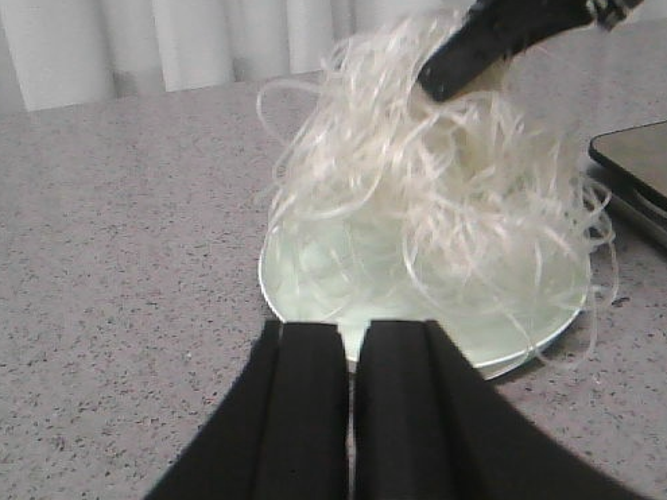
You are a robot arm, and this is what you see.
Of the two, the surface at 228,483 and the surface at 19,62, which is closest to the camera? surface at 228,483
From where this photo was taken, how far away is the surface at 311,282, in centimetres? 34.5
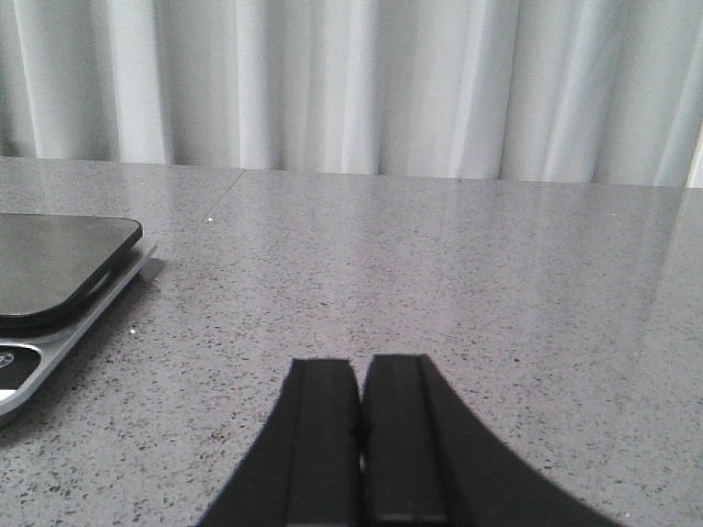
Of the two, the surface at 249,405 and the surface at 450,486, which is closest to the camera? surface at 450,486
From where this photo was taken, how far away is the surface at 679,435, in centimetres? 25.4
